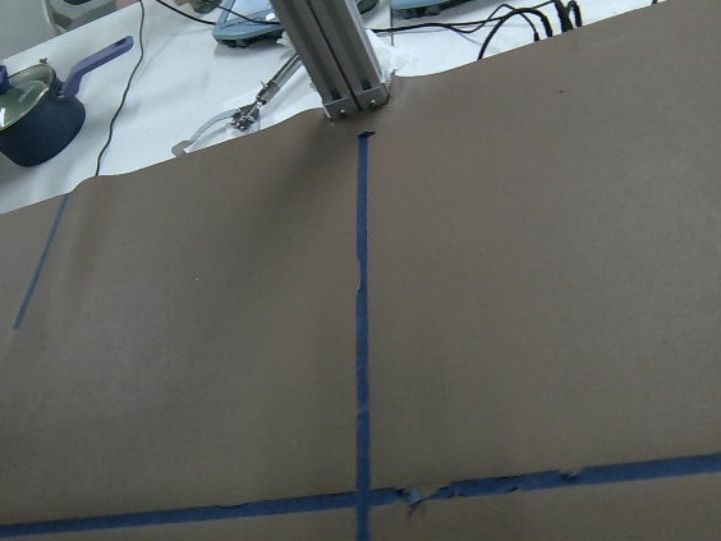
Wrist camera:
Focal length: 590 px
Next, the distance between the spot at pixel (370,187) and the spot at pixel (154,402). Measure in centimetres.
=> 26.7 cm
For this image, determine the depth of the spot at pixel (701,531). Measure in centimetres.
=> 31.2 cm
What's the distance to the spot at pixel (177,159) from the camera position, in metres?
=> 0.688 m
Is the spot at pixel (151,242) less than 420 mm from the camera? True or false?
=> false
